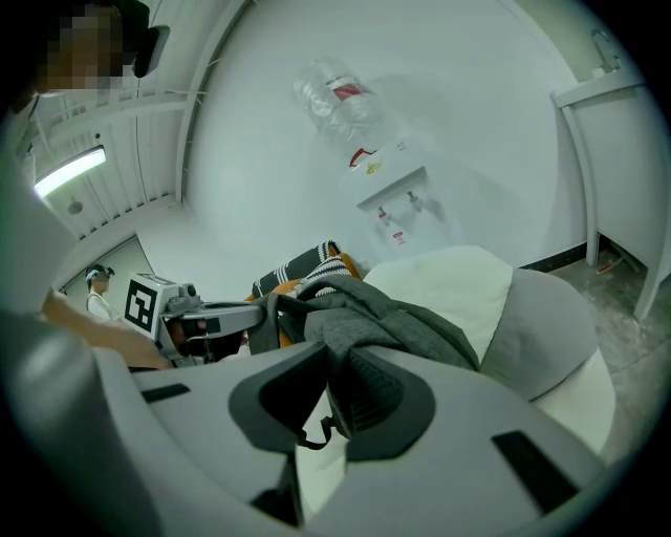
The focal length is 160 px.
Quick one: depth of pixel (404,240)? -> 0.527 m.
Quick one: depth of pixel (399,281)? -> 0.439 m.
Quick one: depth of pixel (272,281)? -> 1.533 m.
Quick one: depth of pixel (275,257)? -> 1.476 m.
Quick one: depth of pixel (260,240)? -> 1.467 m.
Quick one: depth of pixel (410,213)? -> 0.464 m.
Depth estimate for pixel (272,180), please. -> 1.033 m.
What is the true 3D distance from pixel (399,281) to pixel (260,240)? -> 1.426 m.
